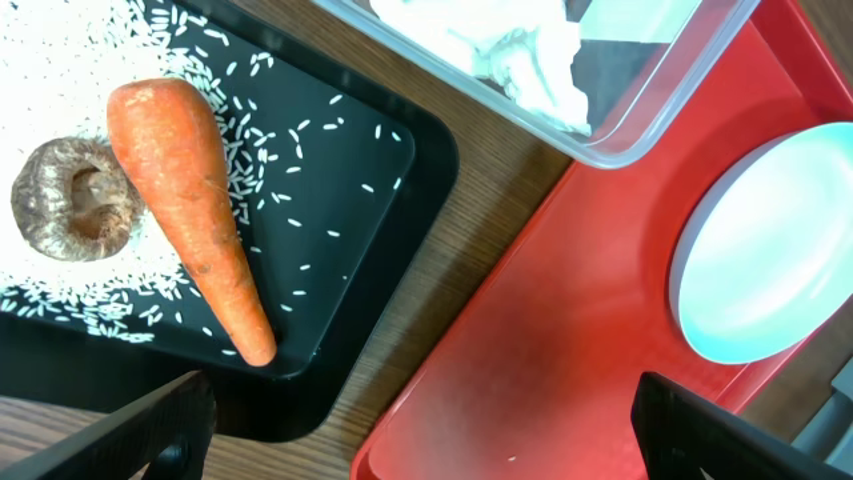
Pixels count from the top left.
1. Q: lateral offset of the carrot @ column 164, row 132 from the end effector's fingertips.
97 millimeters to the left or so.
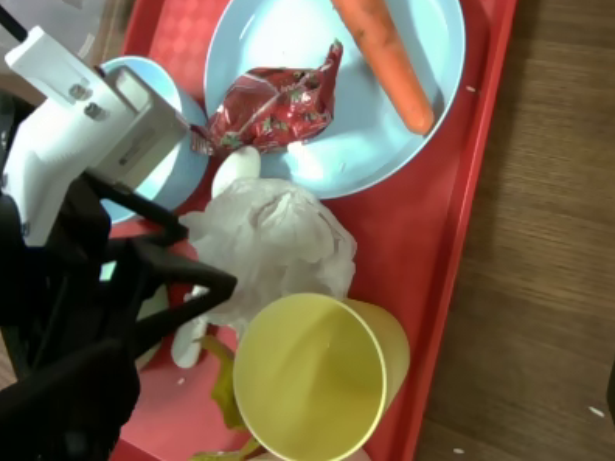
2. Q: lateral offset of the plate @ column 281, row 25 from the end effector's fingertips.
64 millimeters to the left or so.
